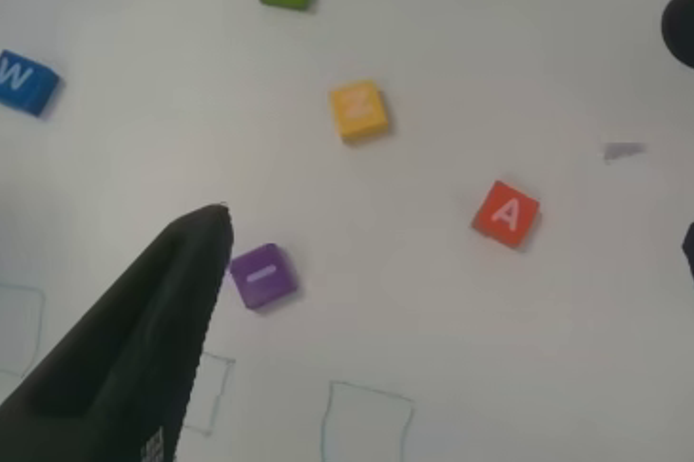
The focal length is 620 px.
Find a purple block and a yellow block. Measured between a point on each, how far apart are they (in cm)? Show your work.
Purple block: pixel (259, 270), depth ≈ 35.4 cm
Yellow block: pixel (358, 105), depth ≈ 37.2 cm
Offset across the image ≈ 11.4 cm
Depth offset = 37.2 − 35.4 = 1.8 cm
Straight-line distance = √(offset across the image² + depth offset²) = √(11.4² + 1.8²) = 11.5 cm
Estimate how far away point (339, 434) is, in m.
0.357
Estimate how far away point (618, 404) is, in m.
0.366
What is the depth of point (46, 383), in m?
0.085
